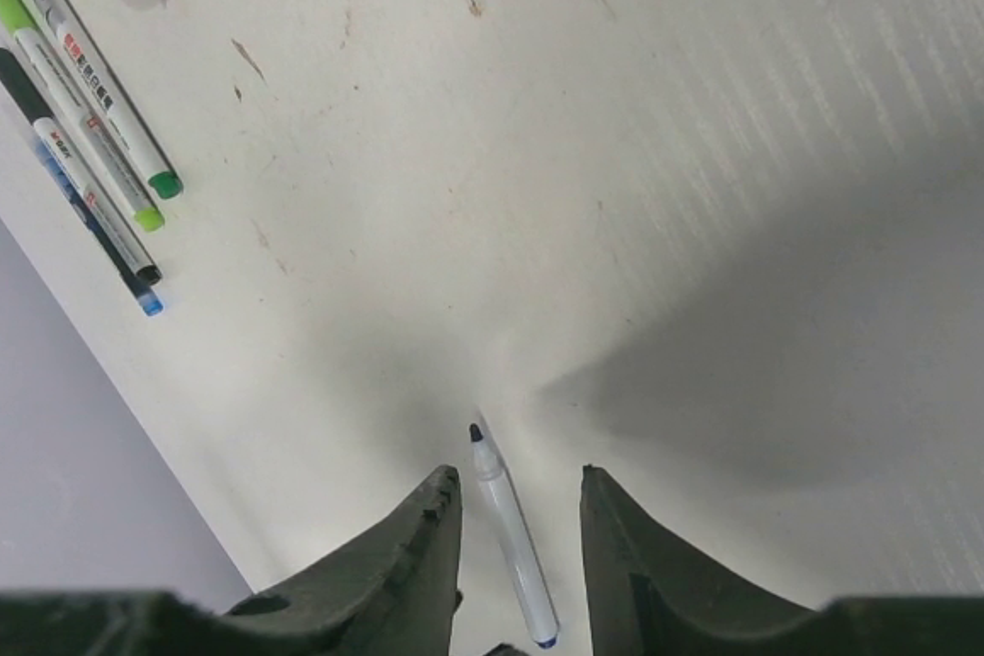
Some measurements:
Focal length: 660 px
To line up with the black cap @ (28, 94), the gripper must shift left.
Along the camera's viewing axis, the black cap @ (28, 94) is thirty-four centimetres out.
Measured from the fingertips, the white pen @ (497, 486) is five centimetres away.
